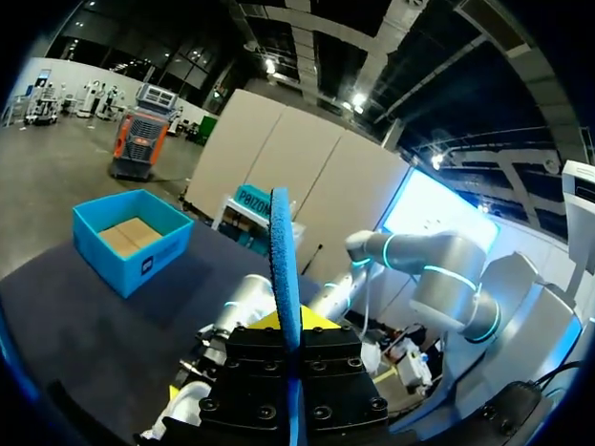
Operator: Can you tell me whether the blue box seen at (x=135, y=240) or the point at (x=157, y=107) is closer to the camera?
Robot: The blue box seen at (x=135, y=240)
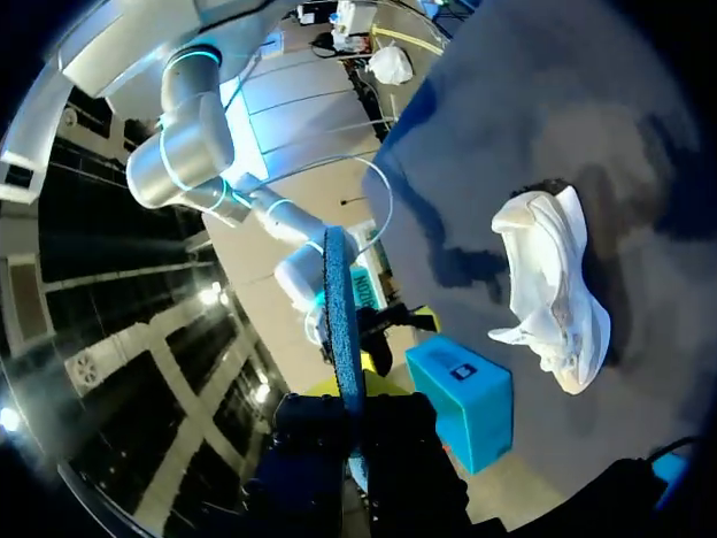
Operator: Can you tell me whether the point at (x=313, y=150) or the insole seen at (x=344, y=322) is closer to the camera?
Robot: The insole seen at (x=344, y=322)
